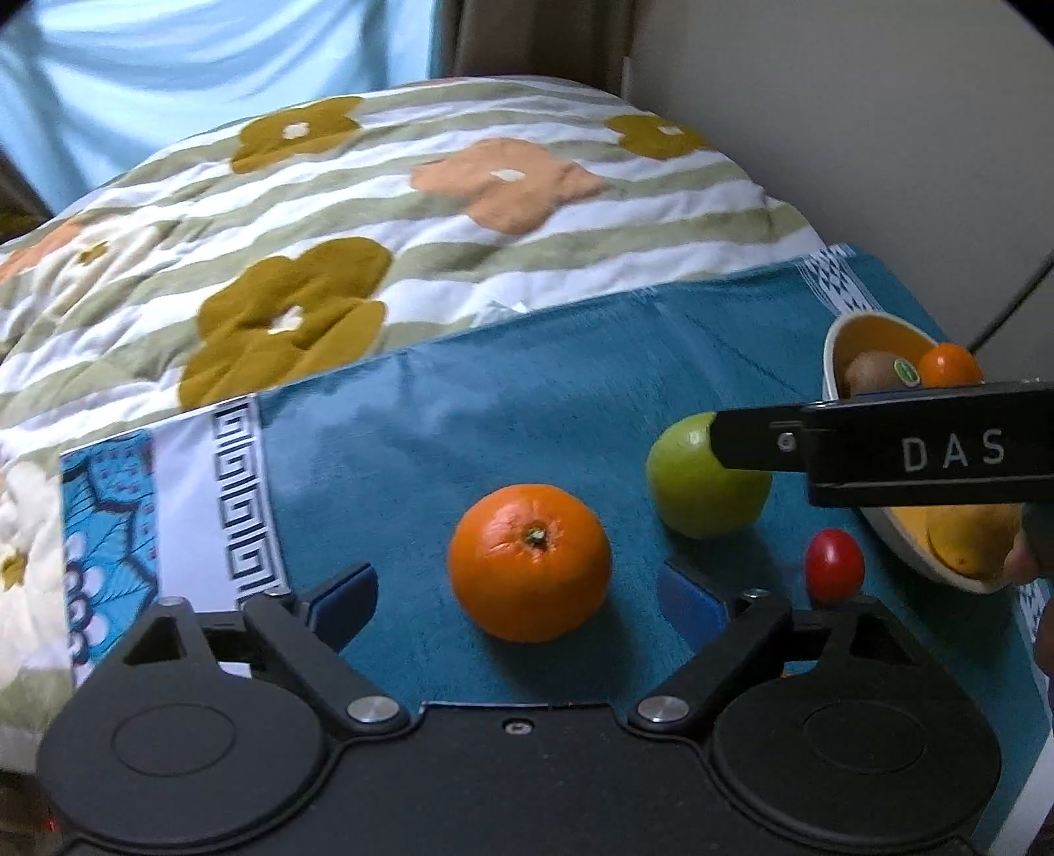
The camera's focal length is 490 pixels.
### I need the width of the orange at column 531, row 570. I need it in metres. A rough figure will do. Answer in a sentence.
To grasp the orange at column 531, row 570, the gripper must open about 0.05m.

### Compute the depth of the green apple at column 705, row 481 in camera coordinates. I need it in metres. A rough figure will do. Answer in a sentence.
In camera coordinates, the green apple at column 705, row 481 has a depth of 0.18m.

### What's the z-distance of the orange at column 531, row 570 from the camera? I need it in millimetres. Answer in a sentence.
Along the camera's viewing axis, the orange at column 531, row 570 is 150mm out.

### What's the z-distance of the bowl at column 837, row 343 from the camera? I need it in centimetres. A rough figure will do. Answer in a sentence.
The estimated depth of the bowl at column 837, row 343 from the camera is 24cm.

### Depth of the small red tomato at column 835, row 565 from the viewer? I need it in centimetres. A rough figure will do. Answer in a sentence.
From the lens, the small red tomato at column 835, row 565 is about 18cm away.

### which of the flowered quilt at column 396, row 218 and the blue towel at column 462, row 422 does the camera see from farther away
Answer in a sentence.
Measured from the camera, the farther of the flowered quilt at column 396, row 218 and the blue towel at column 462, row 422 is the flowered quilt.

